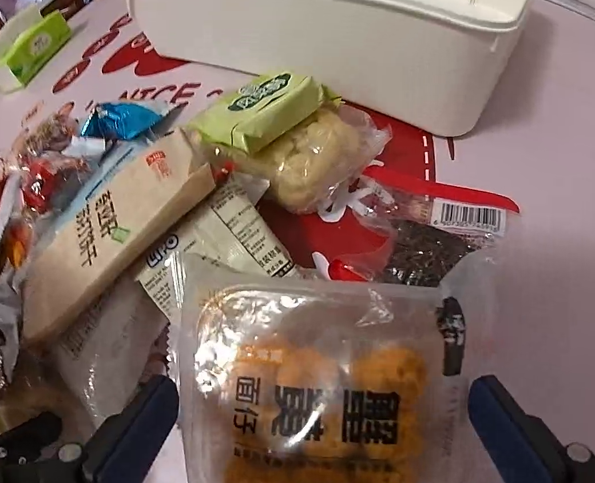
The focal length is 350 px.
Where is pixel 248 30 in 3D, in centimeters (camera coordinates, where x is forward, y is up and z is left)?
(19.8, 14.0, 3.4)

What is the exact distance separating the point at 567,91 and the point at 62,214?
378 mm

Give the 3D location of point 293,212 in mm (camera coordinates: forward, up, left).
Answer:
(169, 14, 2)

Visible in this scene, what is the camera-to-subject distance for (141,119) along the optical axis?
0.717 feet

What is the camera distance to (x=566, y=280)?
5.52 inches

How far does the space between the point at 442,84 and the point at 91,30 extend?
0.56m

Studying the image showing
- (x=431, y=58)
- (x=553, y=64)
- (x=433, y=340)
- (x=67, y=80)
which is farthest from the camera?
(x=67, y=80)

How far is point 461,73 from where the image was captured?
140 millimetres

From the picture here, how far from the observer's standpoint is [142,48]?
32.1cm

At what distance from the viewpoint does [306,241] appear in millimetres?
173

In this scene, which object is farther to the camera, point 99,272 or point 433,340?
point 99,272

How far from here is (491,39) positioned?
0.380 feet

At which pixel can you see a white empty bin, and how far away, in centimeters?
(338, 8), 14.7 centimeters

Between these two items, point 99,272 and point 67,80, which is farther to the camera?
point 67,80

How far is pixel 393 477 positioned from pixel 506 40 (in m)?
0.18

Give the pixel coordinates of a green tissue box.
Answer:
(35,43)

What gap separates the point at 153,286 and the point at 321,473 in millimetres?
97

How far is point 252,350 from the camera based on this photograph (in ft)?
0.35

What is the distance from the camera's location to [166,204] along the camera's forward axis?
5.06 inches
